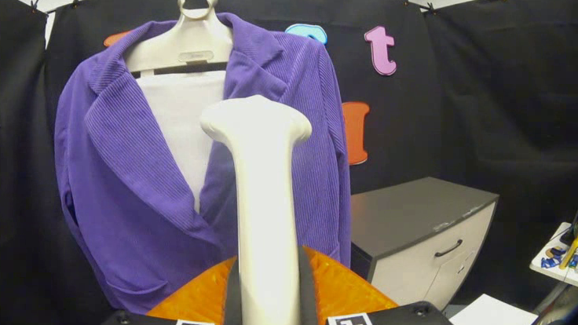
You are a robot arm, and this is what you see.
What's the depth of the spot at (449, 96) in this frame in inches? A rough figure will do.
48

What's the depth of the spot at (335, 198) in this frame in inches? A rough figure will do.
14

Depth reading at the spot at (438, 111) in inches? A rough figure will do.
49

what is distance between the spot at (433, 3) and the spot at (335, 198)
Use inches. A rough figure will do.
76

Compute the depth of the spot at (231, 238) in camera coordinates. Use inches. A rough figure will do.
12

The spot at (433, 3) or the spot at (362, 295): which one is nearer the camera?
spot at (362, 295)

